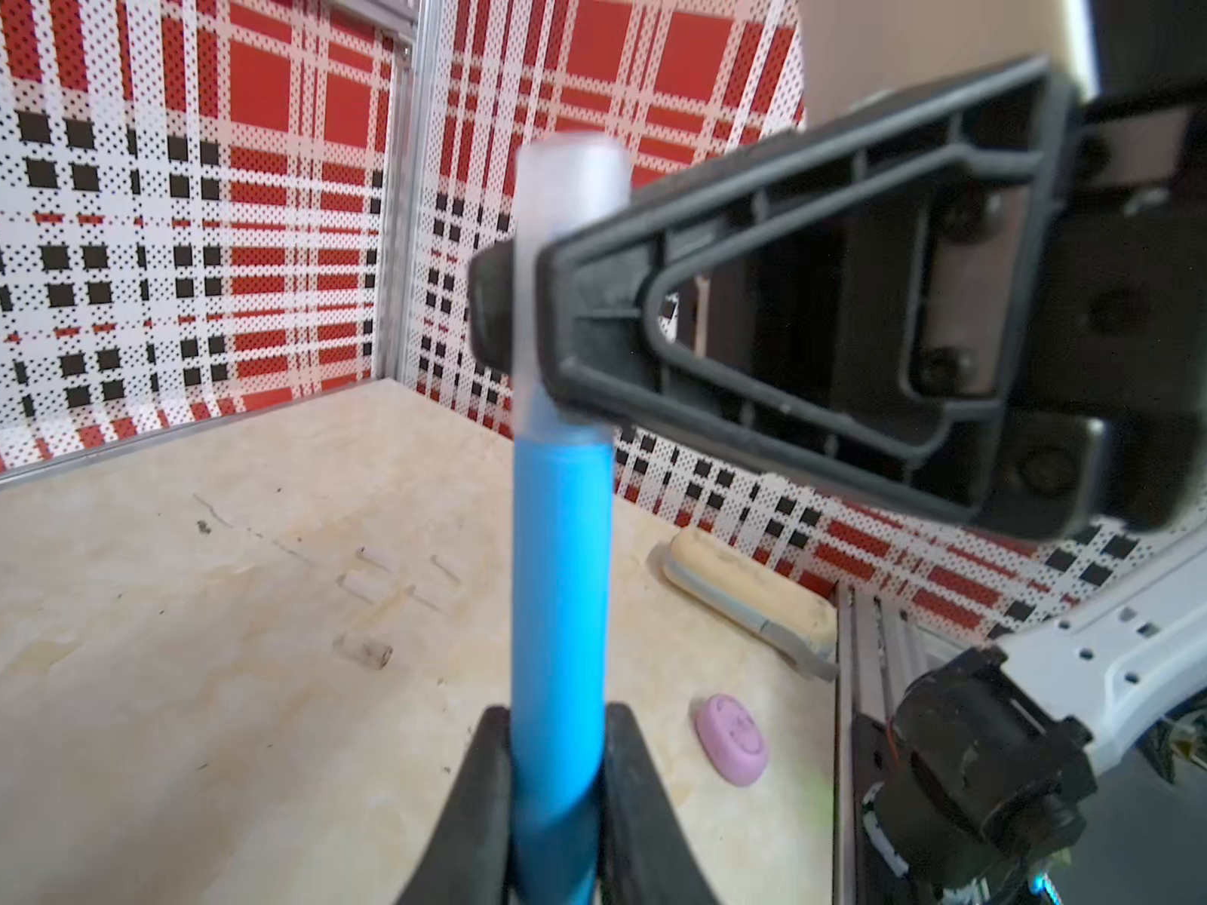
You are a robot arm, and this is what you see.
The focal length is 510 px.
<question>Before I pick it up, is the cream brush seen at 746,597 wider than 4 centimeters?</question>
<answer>Yes.</answer>
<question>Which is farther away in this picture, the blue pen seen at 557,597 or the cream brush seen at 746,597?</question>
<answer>the cream brush</answer>
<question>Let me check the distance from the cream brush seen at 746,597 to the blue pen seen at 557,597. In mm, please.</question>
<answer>Around 497 millimeters, point to point.</answer>
